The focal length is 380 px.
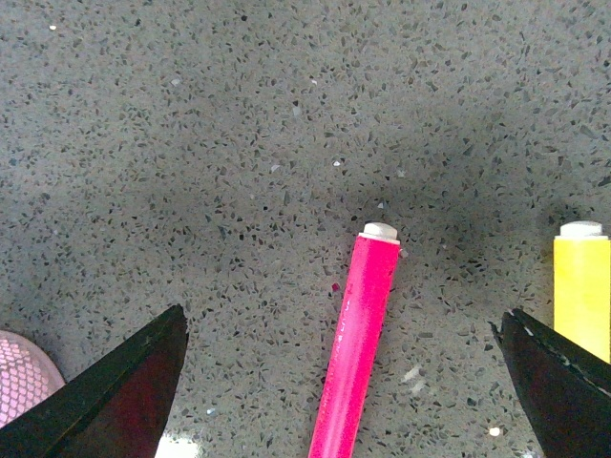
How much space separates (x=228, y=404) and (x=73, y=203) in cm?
10.8

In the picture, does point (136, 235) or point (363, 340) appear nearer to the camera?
point (363, 340)

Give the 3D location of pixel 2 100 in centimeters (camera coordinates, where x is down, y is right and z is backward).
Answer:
(-6.1, -13.9, -17.3)

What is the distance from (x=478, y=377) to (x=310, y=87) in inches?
4.82

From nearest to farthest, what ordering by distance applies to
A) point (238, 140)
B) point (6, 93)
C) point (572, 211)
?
1. point (572, 211)
2. point (238, 140)
3. point (6, 93)

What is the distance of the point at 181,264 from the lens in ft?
0.505

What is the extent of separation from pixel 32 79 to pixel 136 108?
0.181ft

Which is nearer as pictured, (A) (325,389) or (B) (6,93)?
(A) (325,389)

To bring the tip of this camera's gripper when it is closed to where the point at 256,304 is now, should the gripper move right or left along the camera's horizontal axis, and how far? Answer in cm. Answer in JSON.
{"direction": "left", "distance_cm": 2.7}

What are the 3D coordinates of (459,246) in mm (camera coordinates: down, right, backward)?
(5, 55, -135)

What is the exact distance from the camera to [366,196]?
141mm

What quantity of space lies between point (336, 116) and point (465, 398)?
11.2 cm

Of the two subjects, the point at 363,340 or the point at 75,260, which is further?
the point at 75,260

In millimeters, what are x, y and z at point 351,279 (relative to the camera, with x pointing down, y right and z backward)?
(16, 16, -135)

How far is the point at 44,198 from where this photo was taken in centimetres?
16.7

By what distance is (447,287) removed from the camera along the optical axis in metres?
0.135

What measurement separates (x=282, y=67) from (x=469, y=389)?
138 millimetres

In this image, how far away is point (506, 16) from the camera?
13.3 centimetres

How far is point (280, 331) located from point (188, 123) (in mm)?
91

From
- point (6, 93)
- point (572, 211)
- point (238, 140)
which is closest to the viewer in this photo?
point (572, 211)

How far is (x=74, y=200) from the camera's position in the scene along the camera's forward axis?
0.537 feet

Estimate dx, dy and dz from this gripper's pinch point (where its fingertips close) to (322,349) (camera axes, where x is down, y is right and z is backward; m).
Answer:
(0.021, -0.002, -0.043)

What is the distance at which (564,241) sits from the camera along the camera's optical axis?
0.123m

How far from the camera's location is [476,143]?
134 millimetres

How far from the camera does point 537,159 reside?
0.130m

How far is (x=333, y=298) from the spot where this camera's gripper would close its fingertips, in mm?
42

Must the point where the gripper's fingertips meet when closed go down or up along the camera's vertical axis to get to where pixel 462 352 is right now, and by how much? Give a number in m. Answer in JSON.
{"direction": "down", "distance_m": 0.020}
